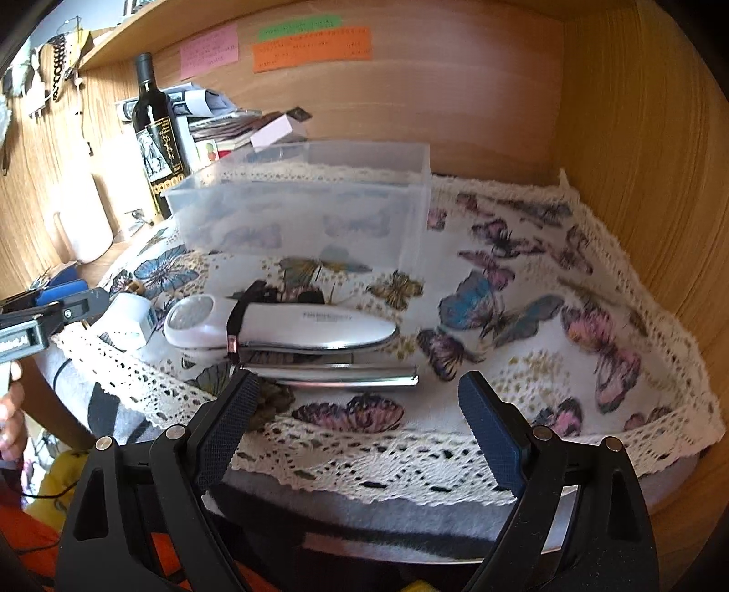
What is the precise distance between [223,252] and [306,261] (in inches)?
3.75

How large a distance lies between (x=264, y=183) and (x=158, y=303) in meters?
0.143

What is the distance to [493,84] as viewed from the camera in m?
0.299

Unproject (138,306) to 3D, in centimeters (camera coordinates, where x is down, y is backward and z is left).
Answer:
(0.4, -16.7, 16.7)

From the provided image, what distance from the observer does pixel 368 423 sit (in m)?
0.133

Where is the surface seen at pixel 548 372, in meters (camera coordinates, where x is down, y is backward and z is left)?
(0.041, -0.131, -0.110)

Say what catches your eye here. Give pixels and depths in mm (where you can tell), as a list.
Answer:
- dark wine bottle (157,132): 270 mm
- clear plastic bin (310,201)
- silver metal bar (337,371): 150 mm
- white charger block (132,319): 156 mm
- butterfly-print cloth (524,292): 202 mm

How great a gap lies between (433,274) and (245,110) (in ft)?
1.495

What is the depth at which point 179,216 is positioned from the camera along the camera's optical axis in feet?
0.774

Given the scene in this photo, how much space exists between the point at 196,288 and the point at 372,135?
1.197 ft

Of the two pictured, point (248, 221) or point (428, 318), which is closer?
point (428, 318)

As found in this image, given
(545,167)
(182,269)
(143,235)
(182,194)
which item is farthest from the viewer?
(545,167)

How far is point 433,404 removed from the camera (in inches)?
5.40

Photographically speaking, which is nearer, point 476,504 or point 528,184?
point 476,504

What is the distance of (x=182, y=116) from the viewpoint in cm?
29.7

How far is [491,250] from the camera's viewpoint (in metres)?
0.248

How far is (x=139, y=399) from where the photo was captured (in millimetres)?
136

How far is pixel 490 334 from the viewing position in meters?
0.173
